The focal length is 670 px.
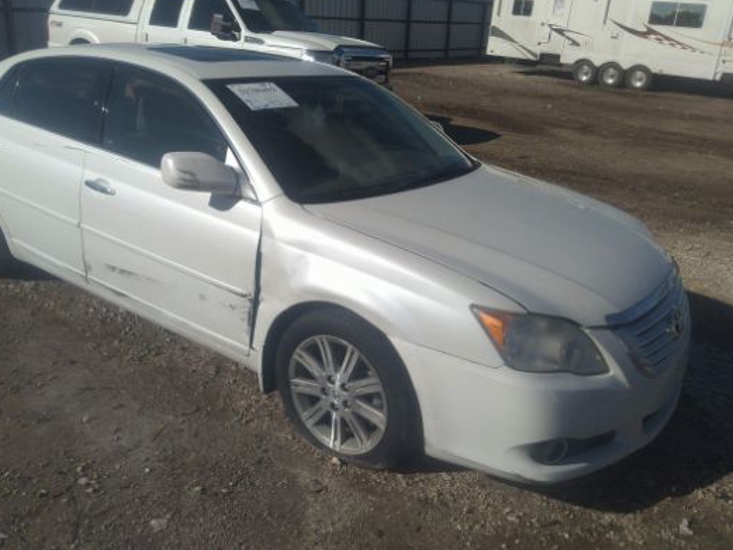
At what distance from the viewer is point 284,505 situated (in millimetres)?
2808

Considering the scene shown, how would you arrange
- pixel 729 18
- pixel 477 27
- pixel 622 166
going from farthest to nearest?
pixel 477 27
pixel 729 18
pixel 622 166

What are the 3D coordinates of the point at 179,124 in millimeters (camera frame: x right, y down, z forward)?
(-959, -771, 3402)

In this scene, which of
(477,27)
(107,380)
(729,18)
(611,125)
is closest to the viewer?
(107,380)

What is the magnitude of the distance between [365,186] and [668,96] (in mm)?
19253

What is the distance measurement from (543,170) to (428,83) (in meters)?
11.5

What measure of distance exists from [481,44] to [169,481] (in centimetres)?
3272

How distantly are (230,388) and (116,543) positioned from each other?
114 centimetres

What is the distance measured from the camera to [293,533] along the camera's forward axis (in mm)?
2665

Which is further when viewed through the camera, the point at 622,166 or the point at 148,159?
the point at 622,166

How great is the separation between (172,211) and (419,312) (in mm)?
1399

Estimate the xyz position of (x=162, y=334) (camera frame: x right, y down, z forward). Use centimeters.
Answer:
(-125, 36, 410)

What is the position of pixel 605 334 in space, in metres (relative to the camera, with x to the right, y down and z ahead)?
(0.91, 0.22, 2.61)

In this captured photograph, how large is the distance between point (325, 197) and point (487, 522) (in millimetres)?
1552

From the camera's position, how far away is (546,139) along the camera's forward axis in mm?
11819

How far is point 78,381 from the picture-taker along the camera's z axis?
141 inches

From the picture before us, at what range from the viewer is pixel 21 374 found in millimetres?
3601

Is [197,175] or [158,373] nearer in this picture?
[197,175]

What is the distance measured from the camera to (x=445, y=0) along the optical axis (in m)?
29.0

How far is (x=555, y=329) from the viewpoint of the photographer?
256 cm

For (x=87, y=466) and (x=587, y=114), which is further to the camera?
(x=587, y=114)

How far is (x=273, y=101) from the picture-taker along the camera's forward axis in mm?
3439

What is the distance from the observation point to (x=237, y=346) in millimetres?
3227
